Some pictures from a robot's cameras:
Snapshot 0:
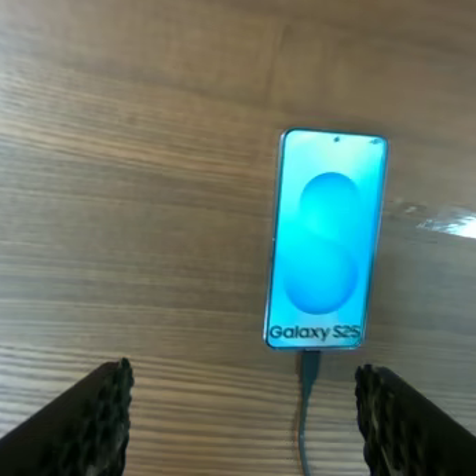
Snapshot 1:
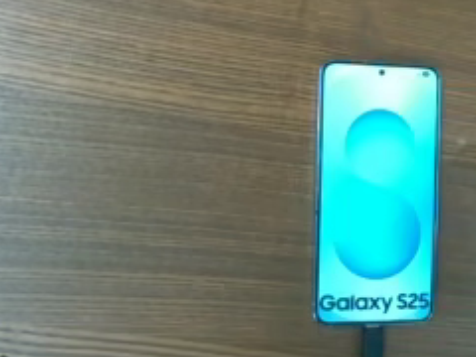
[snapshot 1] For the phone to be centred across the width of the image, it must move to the left.
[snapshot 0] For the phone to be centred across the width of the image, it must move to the left.
